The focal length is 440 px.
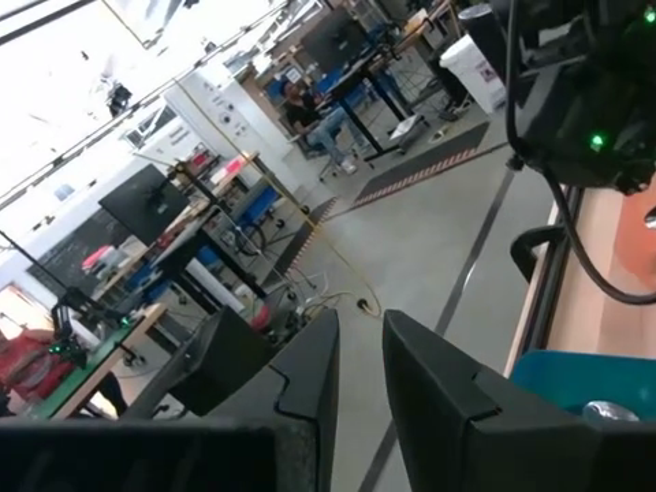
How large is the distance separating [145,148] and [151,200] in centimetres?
226.9

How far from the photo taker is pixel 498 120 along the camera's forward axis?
3.509m

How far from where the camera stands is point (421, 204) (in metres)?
3.320

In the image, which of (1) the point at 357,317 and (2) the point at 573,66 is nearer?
(2) the point at 573,66

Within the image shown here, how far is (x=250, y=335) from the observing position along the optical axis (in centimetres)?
266.7

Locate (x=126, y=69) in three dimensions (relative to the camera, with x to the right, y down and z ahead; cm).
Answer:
(-230.3, -202.0, 499.6)

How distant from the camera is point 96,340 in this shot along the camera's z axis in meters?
2.875

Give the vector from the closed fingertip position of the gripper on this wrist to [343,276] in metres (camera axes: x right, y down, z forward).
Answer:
(0.106, 0.208, 3.181)

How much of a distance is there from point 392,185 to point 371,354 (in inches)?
83.16

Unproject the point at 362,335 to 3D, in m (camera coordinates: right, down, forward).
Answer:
(0.195, 0.506, 2.505)

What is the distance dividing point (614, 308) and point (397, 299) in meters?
2.094

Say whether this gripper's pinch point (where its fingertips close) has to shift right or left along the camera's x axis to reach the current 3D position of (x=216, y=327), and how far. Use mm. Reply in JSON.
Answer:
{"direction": "left", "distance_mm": 629}

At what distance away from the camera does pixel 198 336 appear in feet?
8.219

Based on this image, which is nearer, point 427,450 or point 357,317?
point 427,450

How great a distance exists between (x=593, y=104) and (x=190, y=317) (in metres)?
3.887

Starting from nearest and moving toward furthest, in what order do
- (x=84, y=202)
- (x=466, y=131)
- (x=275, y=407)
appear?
(x=275, y=407), (x=466, y=131), (x=84, y=202)

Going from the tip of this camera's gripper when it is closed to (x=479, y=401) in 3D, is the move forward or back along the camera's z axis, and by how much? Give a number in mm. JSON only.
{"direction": "back", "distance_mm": 46}

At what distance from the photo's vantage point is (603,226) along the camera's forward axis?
56.1 centimetres

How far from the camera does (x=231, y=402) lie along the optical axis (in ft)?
0.204

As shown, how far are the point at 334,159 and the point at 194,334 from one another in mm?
3292

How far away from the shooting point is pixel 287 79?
5.436m

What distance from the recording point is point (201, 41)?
5271 mm

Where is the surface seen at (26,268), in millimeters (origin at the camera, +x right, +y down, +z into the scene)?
(-2890, 216, 4156)

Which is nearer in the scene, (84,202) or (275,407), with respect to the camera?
(275,407)

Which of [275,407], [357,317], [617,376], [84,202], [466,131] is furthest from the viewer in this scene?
[84,202]

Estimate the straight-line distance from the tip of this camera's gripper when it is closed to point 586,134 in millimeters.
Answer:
253

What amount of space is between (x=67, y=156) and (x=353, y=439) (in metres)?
4.387
